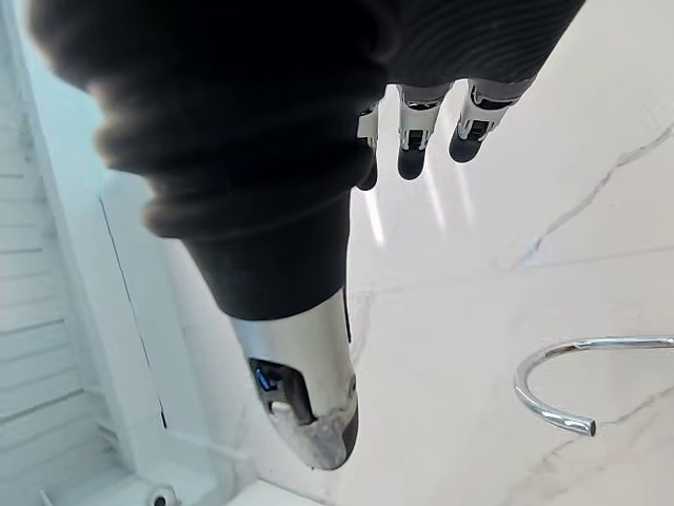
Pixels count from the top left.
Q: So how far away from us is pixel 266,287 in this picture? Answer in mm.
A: ~60 mm
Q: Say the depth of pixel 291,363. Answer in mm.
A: ~67 mm
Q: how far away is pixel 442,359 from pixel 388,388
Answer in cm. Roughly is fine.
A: ~15 cm
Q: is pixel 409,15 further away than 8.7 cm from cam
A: no
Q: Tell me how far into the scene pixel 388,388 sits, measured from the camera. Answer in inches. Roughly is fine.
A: ~29 in
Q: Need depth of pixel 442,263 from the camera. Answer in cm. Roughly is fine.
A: ~62 cm
